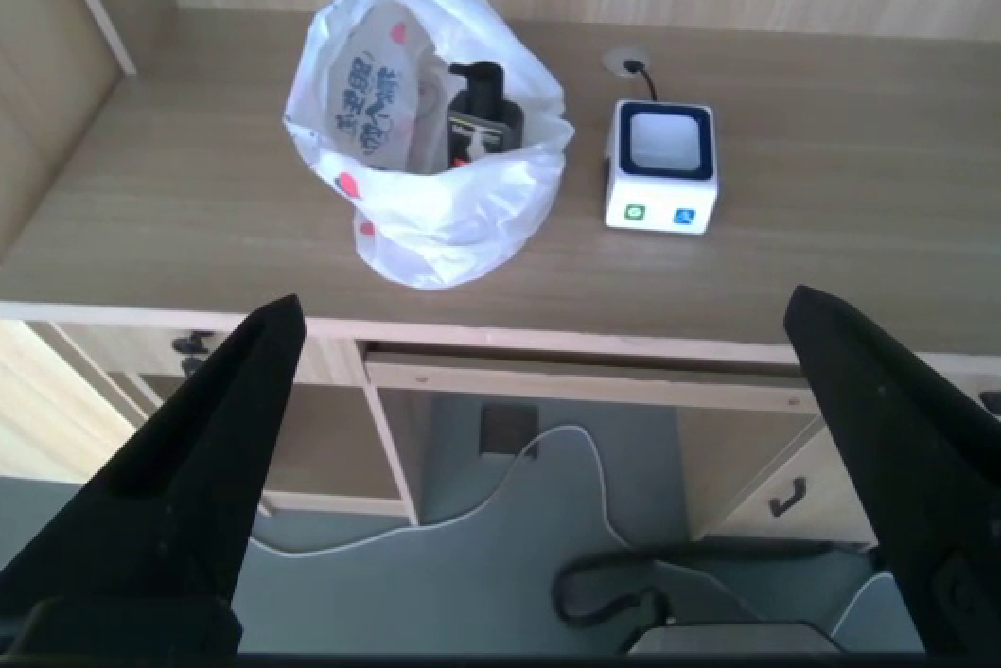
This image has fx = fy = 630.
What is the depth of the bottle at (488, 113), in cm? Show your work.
Real span: about 6.2 cm
Edge pixels: (449, 116), (521, 111)
Span in pixels = sqrt((521 - 449)^2 + (116 - 111)^2) = 72 px
Depth = focal length * real span / span in pixels = 630 * 6.2 / 72 = 54.2 cm
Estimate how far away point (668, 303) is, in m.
0.550
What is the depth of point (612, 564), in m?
1.116
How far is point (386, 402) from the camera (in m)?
0.779
